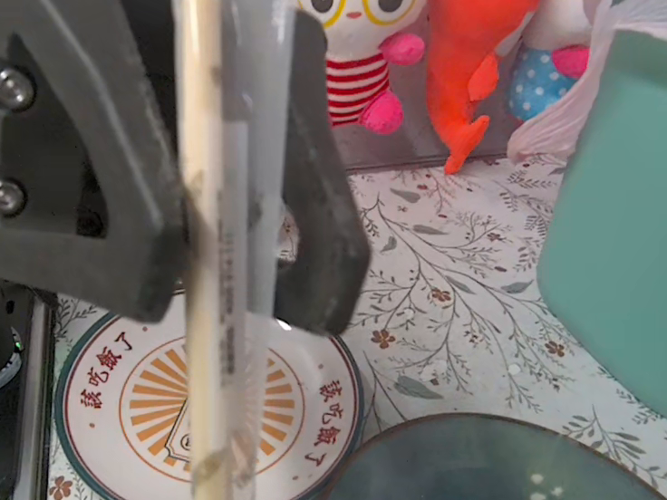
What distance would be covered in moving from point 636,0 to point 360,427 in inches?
10.59

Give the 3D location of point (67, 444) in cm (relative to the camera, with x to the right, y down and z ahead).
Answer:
(-16.0, 10.8, 33.5)

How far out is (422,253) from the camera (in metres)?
0.58

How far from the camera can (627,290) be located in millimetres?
444

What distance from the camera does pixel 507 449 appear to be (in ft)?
1.25

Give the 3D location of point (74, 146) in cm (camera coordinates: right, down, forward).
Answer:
(-4.9, -1.8, 10.9)

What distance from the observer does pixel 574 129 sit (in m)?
0.46

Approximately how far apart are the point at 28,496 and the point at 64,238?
0.969 feet

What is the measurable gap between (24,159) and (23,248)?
1.6 centimetres

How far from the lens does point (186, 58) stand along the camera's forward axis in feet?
0.28

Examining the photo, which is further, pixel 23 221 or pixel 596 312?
pixel 596 312

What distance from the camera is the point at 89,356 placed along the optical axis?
15.70 inches

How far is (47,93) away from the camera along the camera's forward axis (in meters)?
0.10

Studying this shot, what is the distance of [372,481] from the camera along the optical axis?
0.35 m

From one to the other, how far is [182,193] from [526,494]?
34.3 cm

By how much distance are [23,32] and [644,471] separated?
42.9cm

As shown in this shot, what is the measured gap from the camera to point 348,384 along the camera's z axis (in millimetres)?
407

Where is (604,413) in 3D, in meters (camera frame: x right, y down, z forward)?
(0.177, 0.105, 0.448)

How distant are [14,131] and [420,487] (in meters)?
0.31
